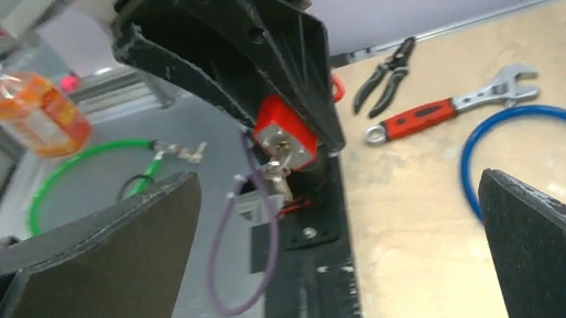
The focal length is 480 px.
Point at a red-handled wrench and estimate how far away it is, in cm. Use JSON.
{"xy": [504, 92], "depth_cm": 65.6}
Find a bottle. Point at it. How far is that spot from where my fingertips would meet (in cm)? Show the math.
Where the fingertips would meet: pixel (337, 184), depth ≈ 14.8 cm
Bottle: pixel (31, 109), depth ≈ 75.1 cm
Forward = object depth - fingertip depth = 75.1 - 14.8 = 60.3 cm
Right of the fingertips ≈ -49.3 cm
Down from the fingertips ≈ -1.1 cm
Straight-line distance = sqrt(forward^2 + right^2 + down^2) = sqrt(60.3^2 + (-49.3)^2 + (-1.1)^2) = 77.9 cm
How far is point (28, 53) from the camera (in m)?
1.26
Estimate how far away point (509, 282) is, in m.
0.12
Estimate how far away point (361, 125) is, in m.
0.70
